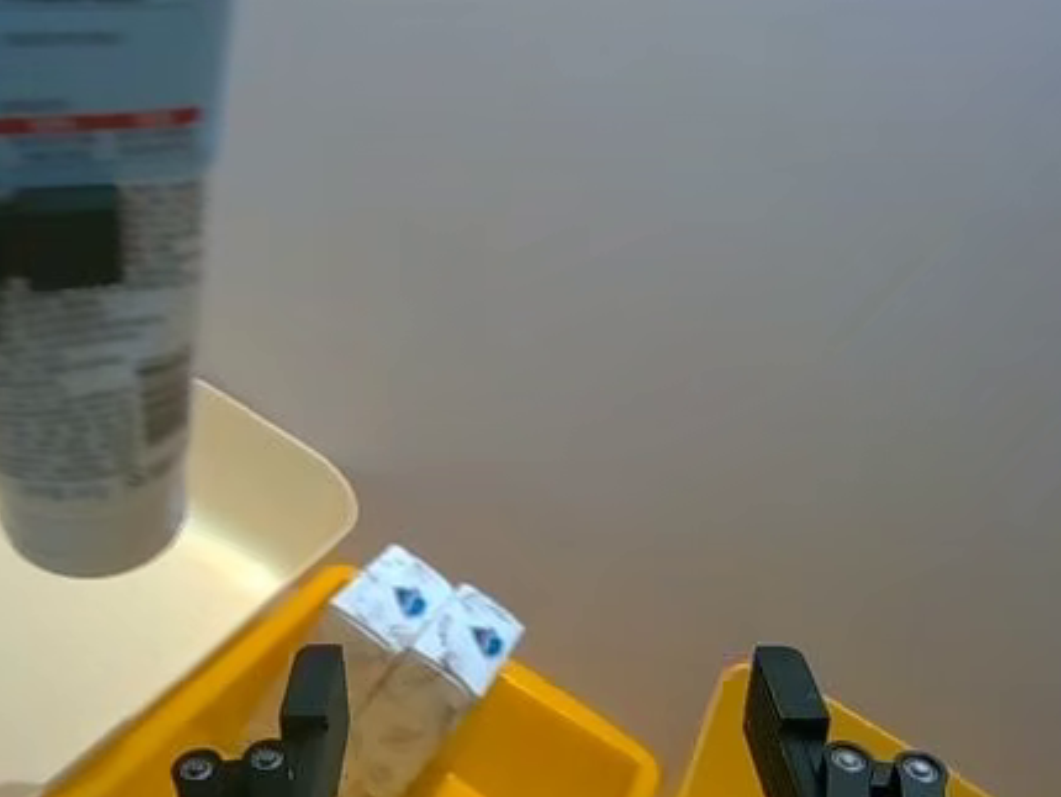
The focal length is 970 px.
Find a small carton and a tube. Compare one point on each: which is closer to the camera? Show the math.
Small carton: pixel (445, 674), depth ≈ 38.0 cm
Tube: pixel (6, 40), depth ≈ 15.4 cm
Comparison: 15.4 < 38.0
Closer to the camera: tube
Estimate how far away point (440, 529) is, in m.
0.51
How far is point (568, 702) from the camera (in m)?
0.45
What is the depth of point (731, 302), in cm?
41.4
